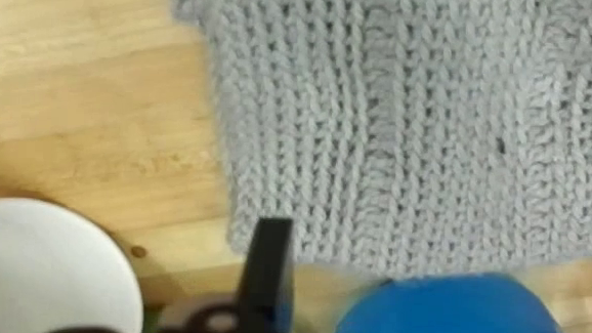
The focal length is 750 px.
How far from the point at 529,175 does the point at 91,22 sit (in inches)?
6.08

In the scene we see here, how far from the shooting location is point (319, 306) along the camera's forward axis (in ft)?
1.105

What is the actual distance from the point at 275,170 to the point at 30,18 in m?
0.092

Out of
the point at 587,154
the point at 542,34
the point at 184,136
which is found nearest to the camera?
the point at 542,34

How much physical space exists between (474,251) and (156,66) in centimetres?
12.9

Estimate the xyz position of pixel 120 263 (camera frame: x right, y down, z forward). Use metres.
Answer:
(-0.068, 0.038, 0.299)

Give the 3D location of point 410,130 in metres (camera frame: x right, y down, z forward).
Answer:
(0.038, -0.012, 0.245)

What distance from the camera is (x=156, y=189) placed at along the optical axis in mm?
292

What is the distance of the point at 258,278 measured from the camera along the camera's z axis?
130 mm

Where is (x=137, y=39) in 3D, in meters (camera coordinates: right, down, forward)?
(-0.051, -0.041, 0.251)

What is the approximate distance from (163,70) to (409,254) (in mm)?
107

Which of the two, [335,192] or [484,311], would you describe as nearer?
[335,192]

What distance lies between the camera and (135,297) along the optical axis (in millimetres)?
298

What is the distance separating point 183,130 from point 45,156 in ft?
0.171

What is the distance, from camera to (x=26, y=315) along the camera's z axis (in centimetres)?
29.0

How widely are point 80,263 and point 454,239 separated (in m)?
0.144

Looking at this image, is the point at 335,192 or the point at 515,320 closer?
the point at 335,192

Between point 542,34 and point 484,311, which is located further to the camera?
point 484,311

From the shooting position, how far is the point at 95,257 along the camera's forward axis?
11.78 inches

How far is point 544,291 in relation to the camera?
32.9 centimetres

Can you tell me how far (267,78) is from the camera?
240 mm

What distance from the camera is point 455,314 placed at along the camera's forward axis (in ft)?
0.943

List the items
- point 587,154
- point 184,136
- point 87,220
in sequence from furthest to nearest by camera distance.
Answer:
point 87,220 → point 184,136 → point 587,154
